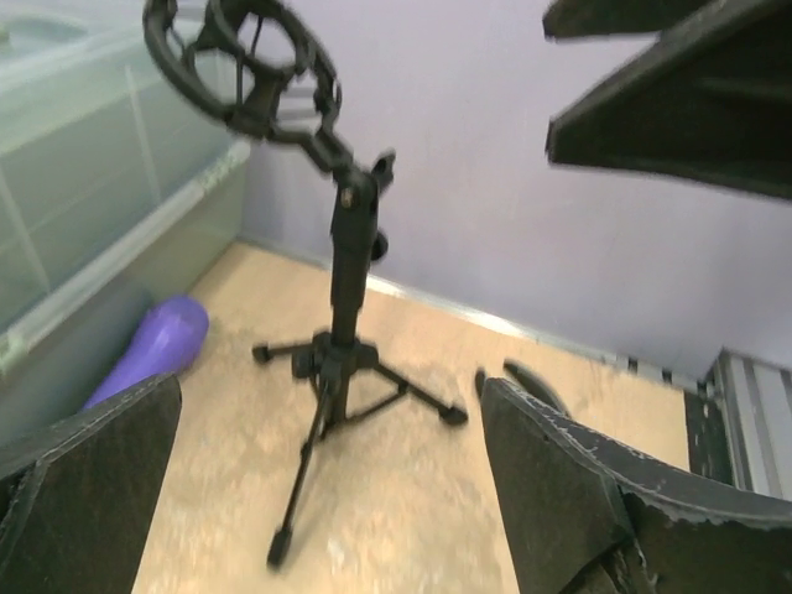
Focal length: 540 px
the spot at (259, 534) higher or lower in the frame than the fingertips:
lower
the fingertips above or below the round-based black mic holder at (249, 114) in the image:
below
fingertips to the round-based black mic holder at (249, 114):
14.0 cm
